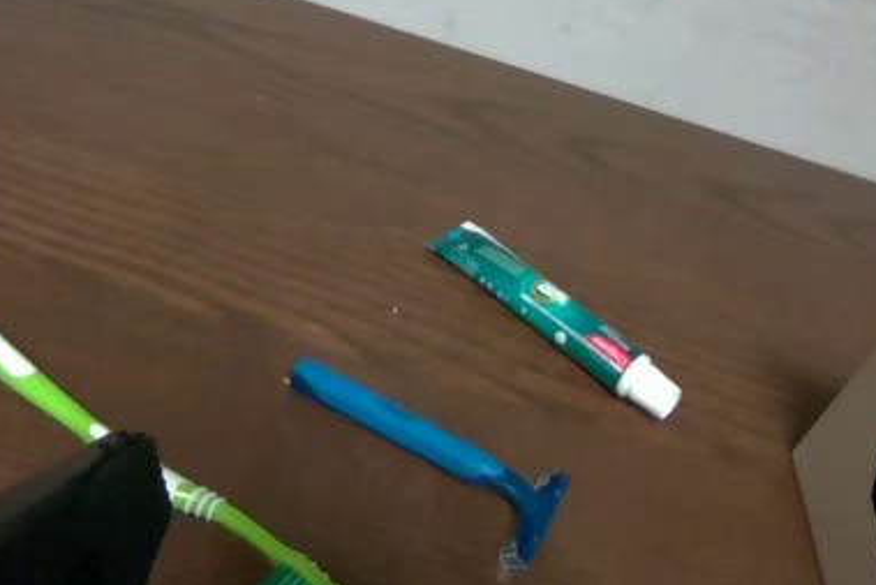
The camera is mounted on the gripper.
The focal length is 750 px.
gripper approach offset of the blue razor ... 13.9 cm
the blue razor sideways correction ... left by 2.0 cm
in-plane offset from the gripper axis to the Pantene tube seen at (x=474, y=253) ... left by 1.4 cm / down by 12.0 cm
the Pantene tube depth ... 38.2 cm
